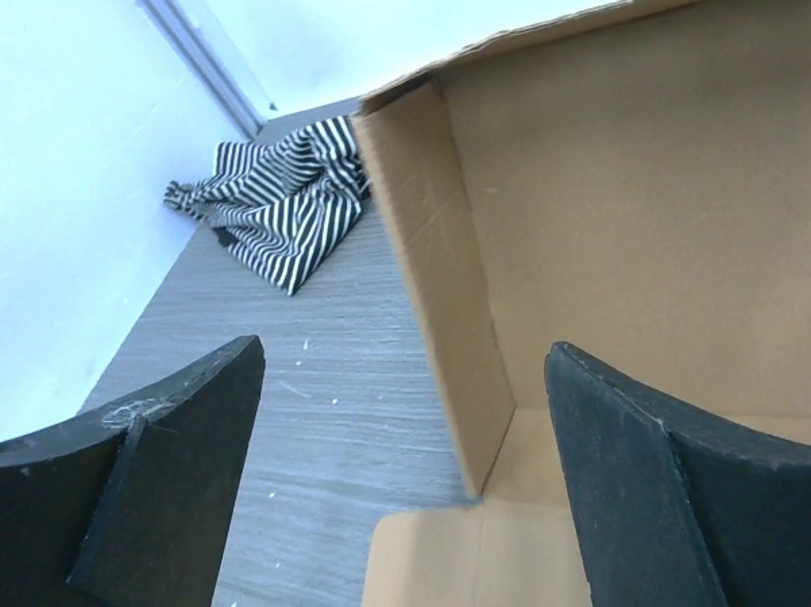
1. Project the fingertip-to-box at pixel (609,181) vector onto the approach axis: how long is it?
Still 3.6 in.
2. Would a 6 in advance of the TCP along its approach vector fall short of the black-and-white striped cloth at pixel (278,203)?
Yes.
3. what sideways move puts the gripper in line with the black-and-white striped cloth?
Approximately 4.9 in to the left.
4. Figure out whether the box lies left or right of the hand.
Should be right.
